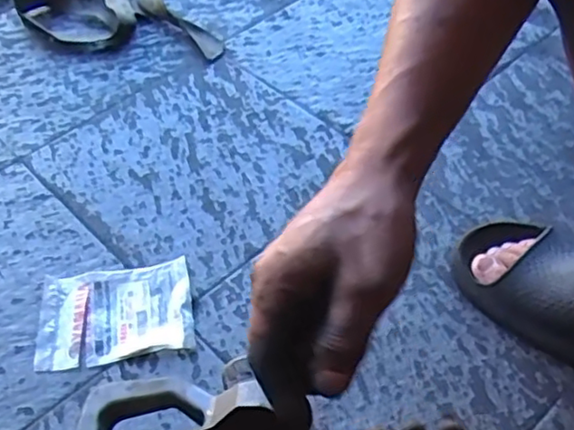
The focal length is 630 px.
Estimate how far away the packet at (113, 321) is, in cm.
61.3
